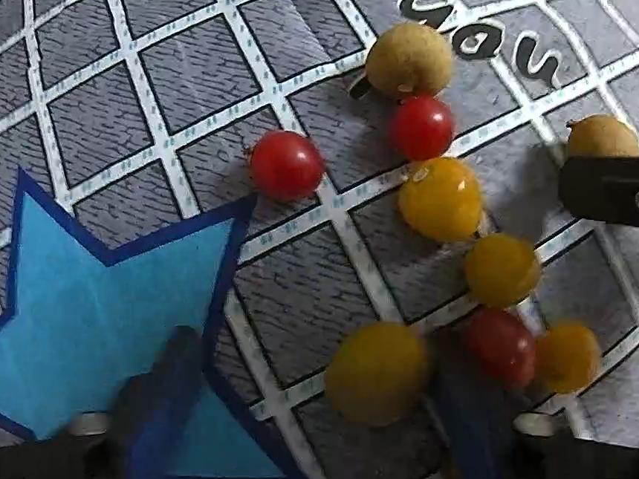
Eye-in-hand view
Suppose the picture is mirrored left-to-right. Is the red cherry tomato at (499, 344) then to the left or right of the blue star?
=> Left
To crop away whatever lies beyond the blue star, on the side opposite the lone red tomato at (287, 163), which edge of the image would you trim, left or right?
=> Left
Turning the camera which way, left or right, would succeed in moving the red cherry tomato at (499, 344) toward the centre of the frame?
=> Right
